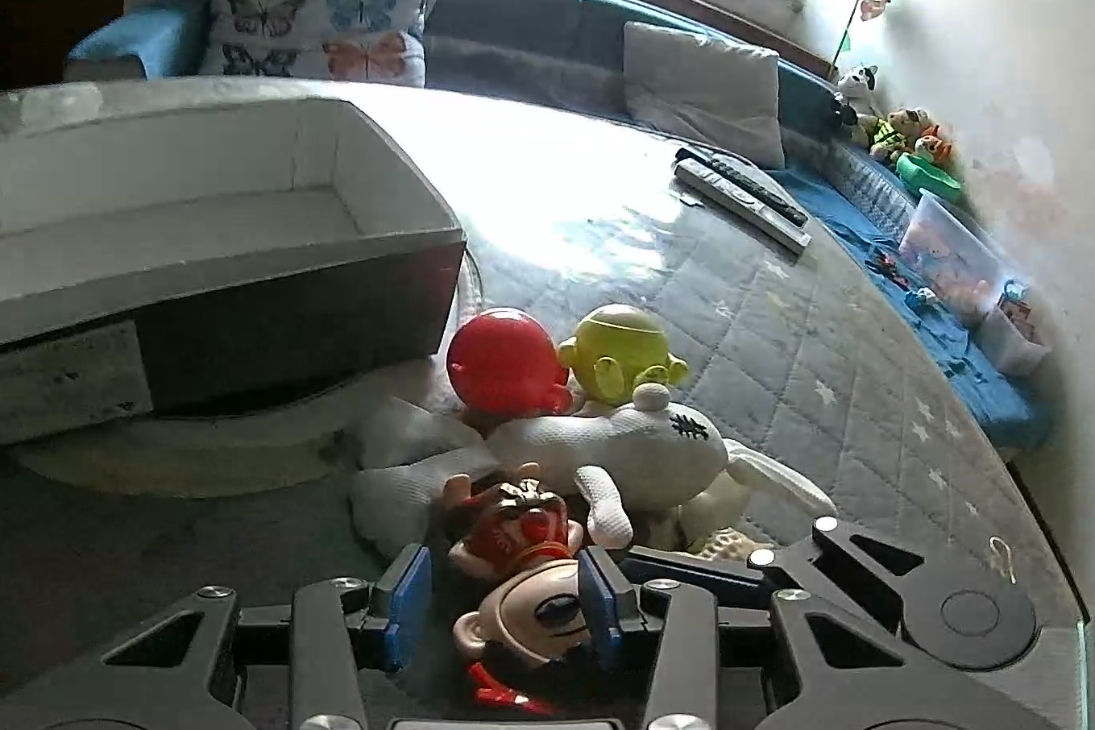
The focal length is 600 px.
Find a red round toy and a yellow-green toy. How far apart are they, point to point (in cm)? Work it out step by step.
Red round toy: pixel (506, 360), depth ~ 25.8 cm
Yellow-green toy: pixel (619, 352), depth ~ 27.5 cm
Difference across the image ~ 5.3 cm
Depth difference = 27.5 - 25.8 = 1.7 cm
Total distance = sqrt(difference across the image**2 + depth difference**2) = sqrt(5.3**2 + 1.7**2) = 5.6 cm
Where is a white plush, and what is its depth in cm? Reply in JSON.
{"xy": [631, 445], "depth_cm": 23.7}
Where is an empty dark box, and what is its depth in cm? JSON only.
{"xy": [155, 251], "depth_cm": 30.5}
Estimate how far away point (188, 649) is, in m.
0.07
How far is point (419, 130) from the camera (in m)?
0.49
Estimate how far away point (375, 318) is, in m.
0.27
